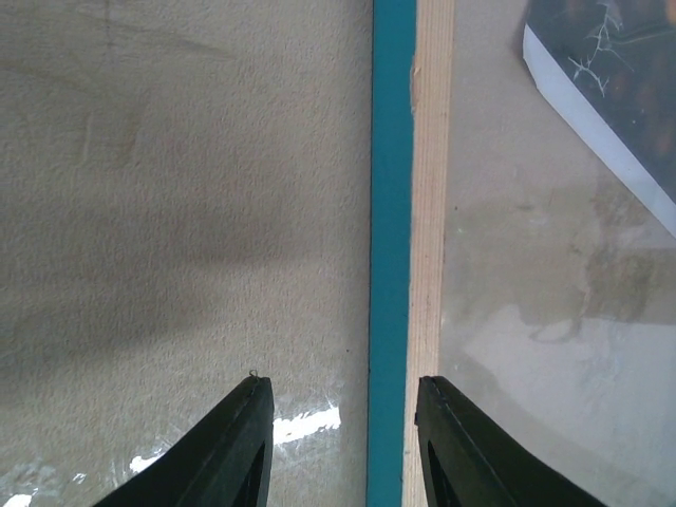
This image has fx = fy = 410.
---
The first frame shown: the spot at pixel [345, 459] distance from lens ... 5.7in.
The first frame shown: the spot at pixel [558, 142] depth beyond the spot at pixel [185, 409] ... 2.7in.
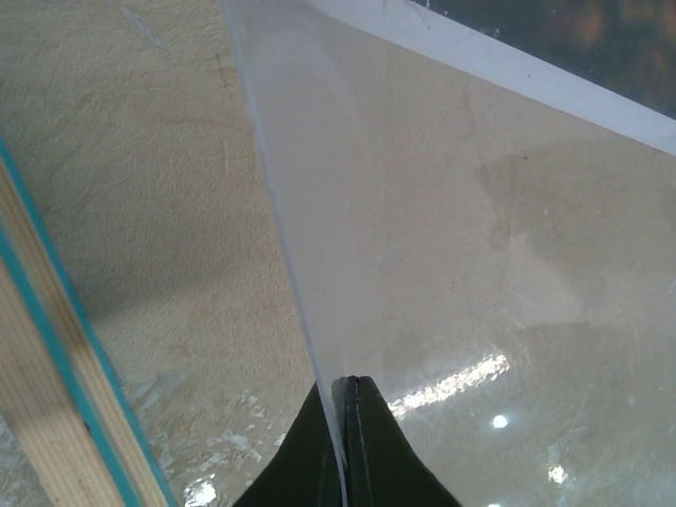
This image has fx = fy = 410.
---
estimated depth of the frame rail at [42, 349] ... 3.9in.
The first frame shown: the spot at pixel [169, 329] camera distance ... 4.2in.
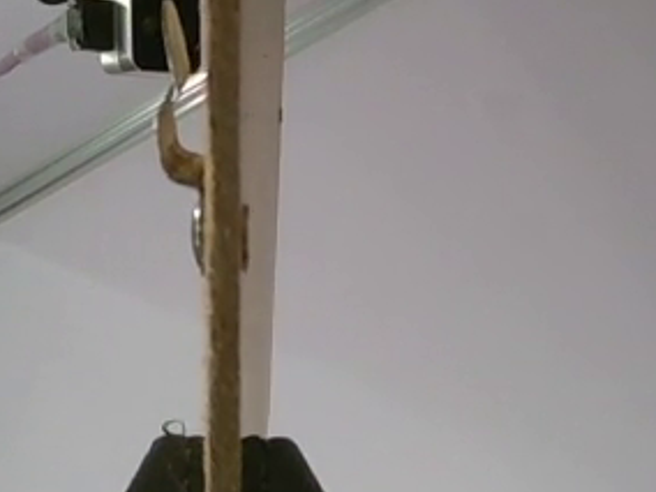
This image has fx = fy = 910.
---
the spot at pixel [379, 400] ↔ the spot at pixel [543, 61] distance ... 14.2in.
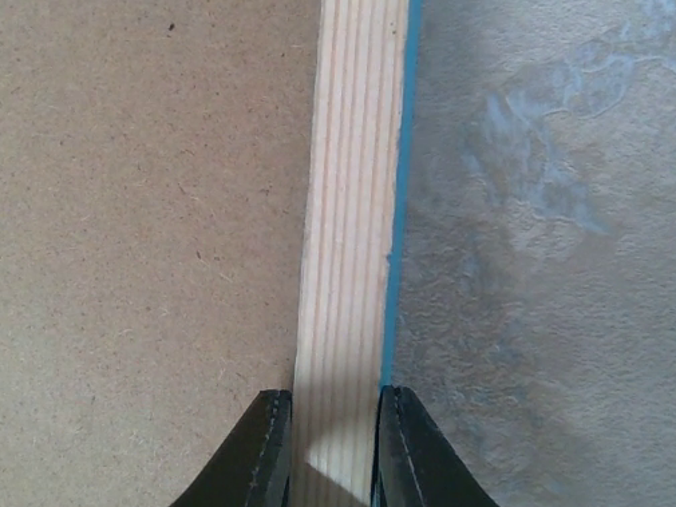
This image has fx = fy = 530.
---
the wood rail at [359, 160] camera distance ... 3.3in.
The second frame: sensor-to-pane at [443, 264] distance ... 6.3in.
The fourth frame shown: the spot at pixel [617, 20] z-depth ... 3.6in.
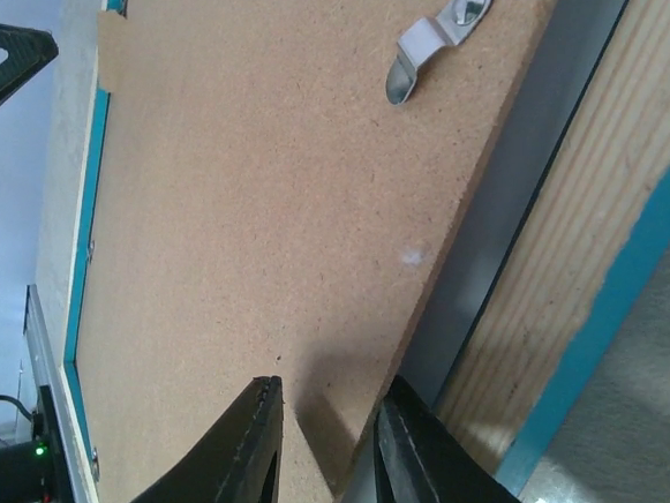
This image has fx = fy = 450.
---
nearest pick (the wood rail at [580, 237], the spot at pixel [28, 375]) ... The wood rail at [580, 237].
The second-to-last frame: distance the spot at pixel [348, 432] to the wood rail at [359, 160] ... 1.8in.
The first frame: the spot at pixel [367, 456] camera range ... 5.9in.
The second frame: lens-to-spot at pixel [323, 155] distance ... 5.4in.
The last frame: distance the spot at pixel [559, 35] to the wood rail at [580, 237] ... 1.6in.
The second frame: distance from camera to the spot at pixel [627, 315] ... 7.9in.
